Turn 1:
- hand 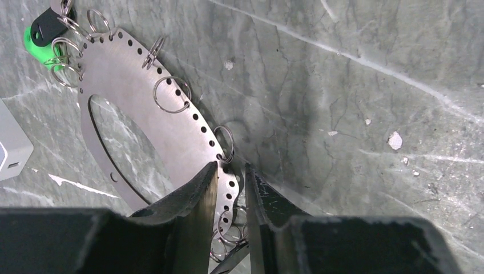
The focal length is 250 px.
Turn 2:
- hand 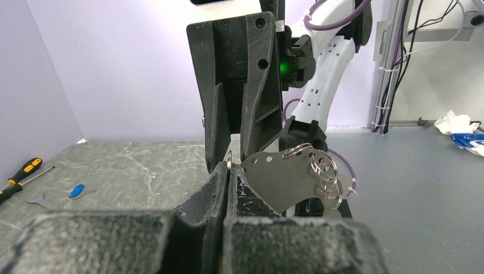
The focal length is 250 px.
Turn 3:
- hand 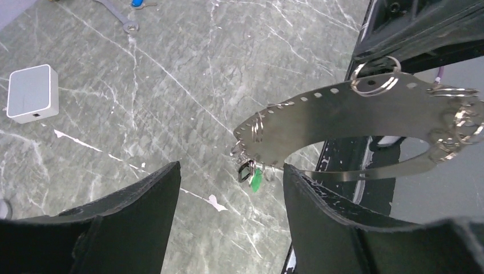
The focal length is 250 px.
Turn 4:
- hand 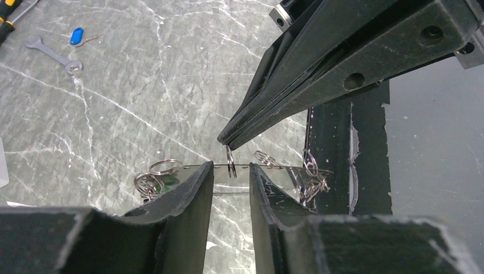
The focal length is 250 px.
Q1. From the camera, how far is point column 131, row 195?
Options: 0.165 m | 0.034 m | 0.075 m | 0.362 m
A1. 0.362 m

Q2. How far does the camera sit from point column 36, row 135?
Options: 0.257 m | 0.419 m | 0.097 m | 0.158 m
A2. 0.419 m

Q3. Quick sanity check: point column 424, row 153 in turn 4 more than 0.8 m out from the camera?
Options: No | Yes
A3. No

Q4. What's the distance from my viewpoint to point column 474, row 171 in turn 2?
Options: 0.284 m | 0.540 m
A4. 0.540 m

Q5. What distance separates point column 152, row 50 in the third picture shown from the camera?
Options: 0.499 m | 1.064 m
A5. 0.499 m

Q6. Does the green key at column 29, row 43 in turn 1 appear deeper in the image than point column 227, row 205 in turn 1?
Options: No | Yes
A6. Yes

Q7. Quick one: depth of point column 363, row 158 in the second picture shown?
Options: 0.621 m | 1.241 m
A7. 0.621 m

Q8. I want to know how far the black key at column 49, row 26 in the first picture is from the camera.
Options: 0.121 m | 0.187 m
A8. 0.187 m

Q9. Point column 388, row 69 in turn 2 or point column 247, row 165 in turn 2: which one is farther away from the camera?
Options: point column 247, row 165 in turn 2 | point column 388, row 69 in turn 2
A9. point column 388, row 69 in turn 2

